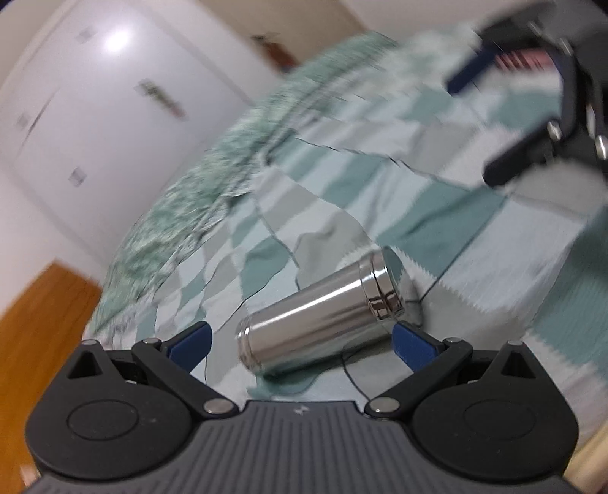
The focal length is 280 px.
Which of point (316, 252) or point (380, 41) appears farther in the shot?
point (380, 41)

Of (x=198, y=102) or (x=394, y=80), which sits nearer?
(x=394, y=80)

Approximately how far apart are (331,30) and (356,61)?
145.9cm

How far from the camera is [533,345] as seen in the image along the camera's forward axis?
111 mm

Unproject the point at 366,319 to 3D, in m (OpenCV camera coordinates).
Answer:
(0.041, 0.041, 0.174)

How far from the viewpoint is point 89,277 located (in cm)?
166.5

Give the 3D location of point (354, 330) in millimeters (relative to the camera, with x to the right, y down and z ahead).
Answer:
(35, 50, 180)

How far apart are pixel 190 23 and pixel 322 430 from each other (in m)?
2.430

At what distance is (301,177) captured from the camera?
0.564 meters

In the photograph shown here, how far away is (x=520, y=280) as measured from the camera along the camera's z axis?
13.6 cm

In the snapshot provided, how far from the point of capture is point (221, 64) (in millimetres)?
1696

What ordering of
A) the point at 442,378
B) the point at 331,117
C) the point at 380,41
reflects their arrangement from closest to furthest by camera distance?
1. the point at 442,378
2. the point at 331,117
3. the point at 380,41

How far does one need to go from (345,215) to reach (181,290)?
1.662 feet

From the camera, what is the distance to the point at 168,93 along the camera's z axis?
5.456 ft

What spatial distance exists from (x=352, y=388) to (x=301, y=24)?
2.464 meters

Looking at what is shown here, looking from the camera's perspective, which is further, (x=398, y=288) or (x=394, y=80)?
(x=394, y=80)

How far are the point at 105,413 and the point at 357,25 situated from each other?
8.913 ft

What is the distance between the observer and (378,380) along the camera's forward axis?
0.533ft

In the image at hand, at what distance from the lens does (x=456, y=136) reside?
0.289m

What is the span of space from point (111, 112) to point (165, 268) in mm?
1653

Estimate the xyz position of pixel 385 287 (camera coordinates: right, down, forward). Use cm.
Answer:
(5.2, 2.0, 16.8)

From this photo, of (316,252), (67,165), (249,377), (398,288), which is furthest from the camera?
(67,165)

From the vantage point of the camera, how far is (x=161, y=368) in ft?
0.248
